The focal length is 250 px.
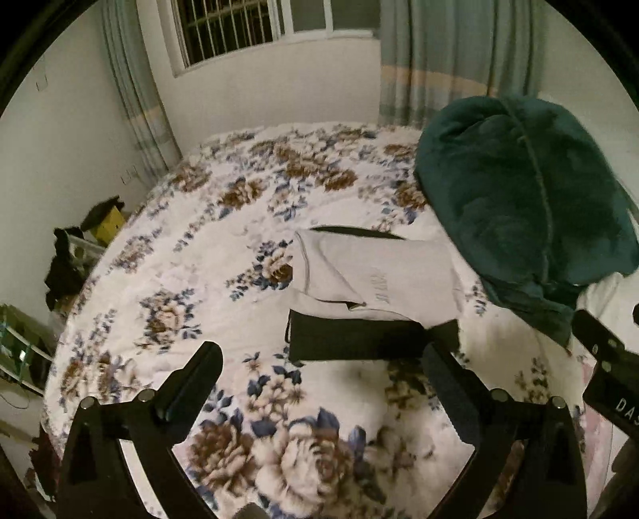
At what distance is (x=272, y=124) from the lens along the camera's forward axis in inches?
53.13

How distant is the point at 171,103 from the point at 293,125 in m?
1.017

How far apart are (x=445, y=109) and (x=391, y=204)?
0.396m

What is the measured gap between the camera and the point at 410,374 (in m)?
0.436

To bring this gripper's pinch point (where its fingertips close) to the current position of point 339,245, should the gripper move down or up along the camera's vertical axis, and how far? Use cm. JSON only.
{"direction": "up", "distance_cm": 7.5}

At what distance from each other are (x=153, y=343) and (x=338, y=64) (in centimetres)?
150.1

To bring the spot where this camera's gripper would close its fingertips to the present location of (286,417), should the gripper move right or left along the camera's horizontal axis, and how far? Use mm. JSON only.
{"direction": "left", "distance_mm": 69}

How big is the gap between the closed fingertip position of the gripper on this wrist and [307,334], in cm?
28.2

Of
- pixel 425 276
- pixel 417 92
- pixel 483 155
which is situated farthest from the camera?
pixel 417 92

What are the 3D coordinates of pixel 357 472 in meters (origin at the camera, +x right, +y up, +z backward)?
(0.058, -0.366, -0.329)

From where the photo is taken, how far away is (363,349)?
0.412 metres

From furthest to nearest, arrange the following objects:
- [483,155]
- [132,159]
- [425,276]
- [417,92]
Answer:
[132,159]
[417,92]
[483,155]
[425,276]

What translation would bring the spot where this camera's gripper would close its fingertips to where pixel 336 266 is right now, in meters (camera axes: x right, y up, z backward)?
(0.019, 0.038, -0.283)

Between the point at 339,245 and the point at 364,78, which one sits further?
the point at 364,78

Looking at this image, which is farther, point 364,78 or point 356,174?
point 364,78

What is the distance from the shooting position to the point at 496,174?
525 millimetres

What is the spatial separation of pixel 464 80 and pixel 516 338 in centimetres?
132.4

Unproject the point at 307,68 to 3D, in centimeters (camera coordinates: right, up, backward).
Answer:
(-10.0, 113.3, -105.9)

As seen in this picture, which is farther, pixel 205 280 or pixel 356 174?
pixel 356 174

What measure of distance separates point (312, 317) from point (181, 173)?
982 mm

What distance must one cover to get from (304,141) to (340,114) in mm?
480

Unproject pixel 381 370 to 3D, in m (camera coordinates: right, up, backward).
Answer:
(0.110, -0.199, -0.445)

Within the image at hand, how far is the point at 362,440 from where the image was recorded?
1.210 feet

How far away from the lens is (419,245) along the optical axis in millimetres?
465

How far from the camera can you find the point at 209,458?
1.062 feet

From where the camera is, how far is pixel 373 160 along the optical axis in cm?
86.1

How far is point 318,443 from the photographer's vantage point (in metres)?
0.364
